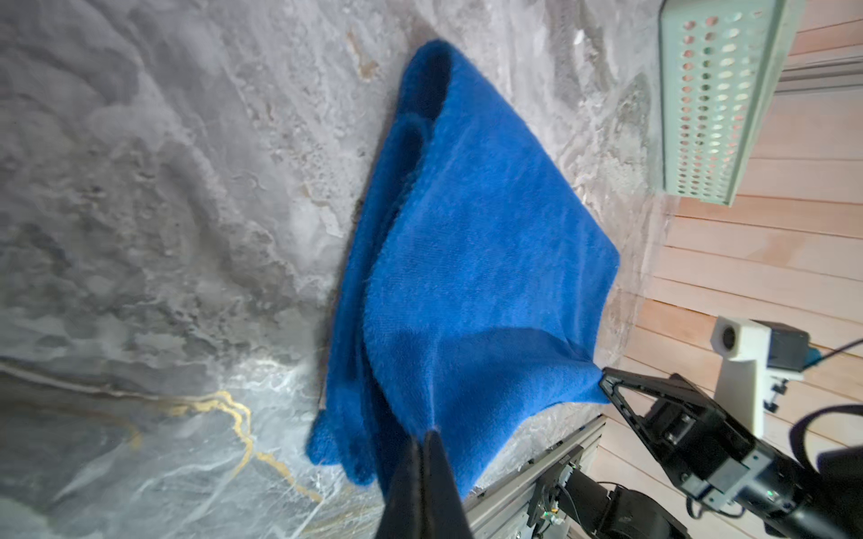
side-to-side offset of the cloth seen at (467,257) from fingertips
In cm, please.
2.4 cm right.
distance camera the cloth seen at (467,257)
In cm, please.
About 15.3 cm.
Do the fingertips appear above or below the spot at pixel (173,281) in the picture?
Below.
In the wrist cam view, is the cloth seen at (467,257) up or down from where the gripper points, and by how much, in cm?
2.8 cm up.
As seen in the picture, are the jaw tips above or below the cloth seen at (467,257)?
Below.
